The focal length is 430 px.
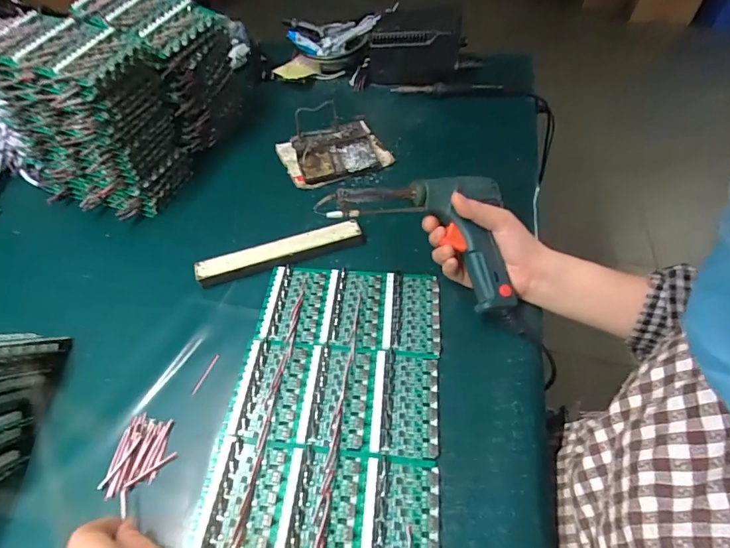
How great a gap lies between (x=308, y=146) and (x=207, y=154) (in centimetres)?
16.1

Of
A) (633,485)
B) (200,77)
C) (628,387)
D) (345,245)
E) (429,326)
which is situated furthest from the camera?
(200,77)

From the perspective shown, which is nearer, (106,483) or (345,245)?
(106,483)

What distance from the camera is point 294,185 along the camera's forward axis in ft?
1.997

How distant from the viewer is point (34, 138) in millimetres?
529

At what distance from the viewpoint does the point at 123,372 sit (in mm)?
425

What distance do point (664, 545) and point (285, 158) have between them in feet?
1.914

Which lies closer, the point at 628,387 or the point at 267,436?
the point at 628,387

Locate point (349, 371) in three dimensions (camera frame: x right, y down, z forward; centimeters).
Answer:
(-1.6, 9.4, 41.9)

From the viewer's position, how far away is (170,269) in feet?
1.699

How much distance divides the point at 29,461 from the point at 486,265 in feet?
1.513

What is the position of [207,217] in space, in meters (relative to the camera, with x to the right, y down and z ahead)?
(-0.215, -0.076, 0.570)

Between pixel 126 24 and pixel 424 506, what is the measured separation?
65.1 centimetres

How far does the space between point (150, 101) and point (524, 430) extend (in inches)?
21.80

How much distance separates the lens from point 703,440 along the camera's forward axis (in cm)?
24.9

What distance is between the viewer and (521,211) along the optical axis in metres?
0.742

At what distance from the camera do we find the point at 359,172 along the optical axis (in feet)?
2.008

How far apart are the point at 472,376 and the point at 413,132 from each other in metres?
0.409

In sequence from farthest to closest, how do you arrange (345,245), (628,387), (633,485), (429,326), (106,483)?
(345,245) → (429,326) → (106,483) → (628,387) → (633,485)

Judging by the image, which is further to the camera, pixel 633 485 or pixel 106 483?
pixel 106 483

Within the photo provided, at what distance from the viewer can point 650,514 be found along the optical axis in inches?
9.79

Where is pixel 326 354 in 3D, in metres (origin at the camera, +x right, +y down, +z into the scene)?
(-0.039, 0.080, 0.426)

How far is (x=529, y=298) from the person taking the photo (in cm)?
46.0
